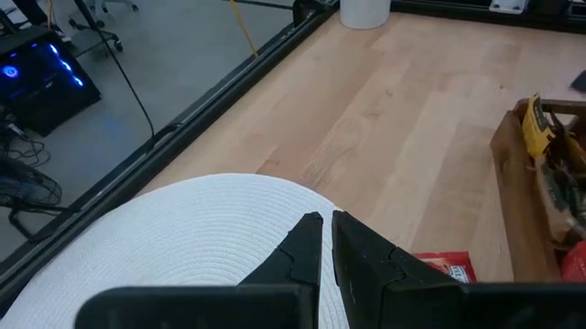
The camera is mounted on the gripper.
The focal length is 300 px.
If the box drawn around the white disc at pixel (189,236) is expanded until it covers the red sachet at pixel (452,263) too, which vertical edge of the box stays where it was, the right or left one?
left

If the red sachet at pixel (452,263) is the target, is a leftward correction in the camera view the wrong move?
yes

